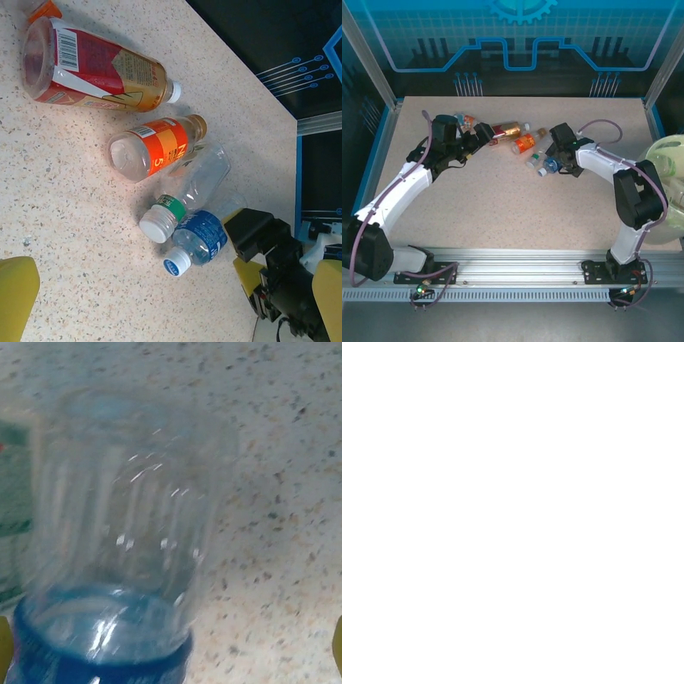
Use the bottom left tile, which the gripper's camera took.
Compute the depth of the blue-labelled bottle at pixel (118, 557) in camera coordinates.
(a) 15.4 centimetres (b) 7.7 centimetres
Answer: a
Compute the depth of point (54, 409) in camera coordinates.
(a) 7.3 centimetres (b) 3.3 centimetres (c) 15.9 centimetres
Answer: c
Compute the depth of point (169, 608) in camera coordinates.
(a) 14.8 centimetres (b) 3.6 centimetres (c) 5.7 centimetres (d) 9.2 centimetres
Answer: a
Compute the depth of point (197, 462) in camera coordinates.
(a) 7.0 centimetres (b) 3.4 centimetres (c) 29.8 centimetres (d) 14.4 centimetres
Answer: d
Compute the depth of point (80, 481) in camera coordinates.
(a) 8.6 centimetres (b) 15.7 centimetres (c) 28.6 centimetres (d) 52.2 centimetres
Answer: b
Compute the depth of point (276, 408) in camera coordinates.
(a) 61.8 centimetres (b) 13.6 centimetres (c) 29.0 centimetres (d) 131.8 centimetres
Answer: b
